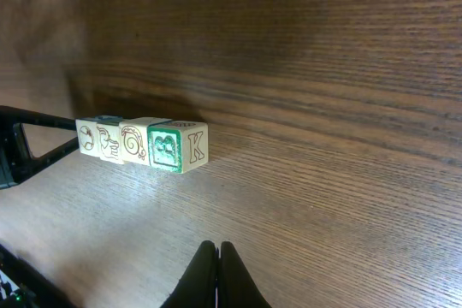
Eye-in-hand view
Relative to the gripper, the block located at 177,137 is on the left.
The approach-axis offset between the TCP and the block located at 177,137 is 9cm.
